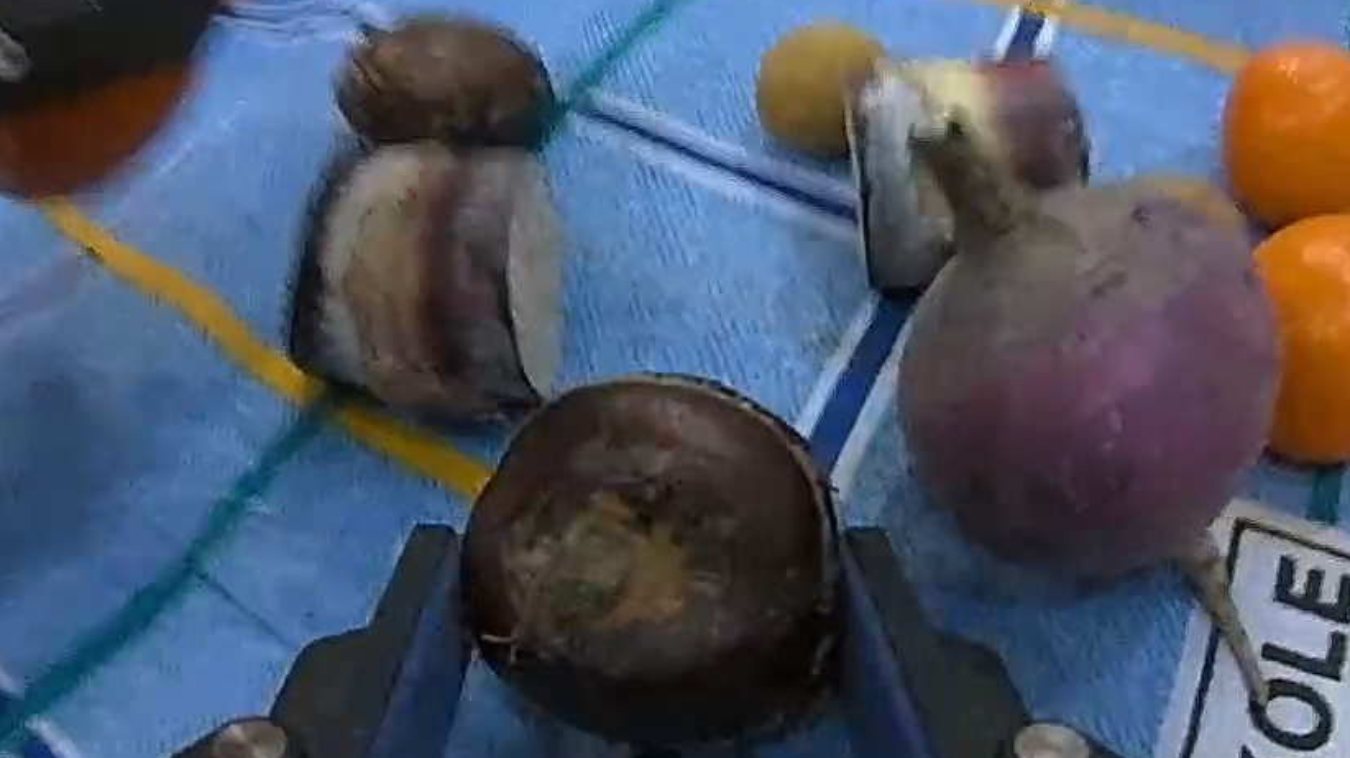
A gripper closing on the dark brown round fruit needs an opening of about 4.2 cm.
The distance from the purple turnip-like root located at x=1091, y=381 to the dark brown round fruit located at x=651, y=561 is 5.1 cm.
